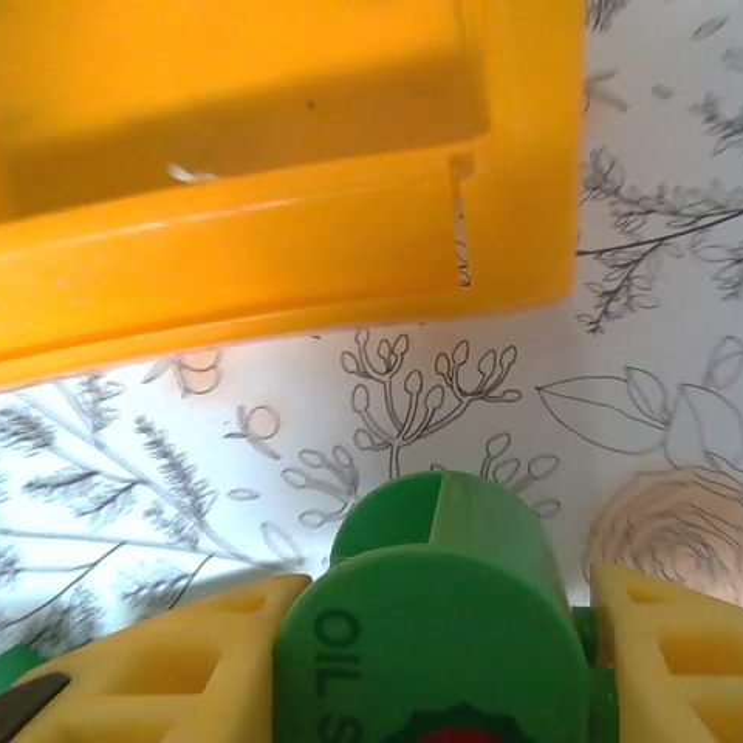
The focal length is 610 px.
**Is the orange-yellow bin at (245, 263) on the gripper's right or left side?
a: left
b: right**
a

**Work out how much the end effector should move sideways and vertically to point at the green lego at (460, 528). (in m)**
0.002 m right; 0.020 m up

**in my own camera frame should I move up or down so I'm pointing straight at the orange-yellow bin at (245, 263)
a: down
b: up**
b

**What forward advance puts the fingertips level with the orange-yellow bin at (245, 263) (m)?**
0.015 m

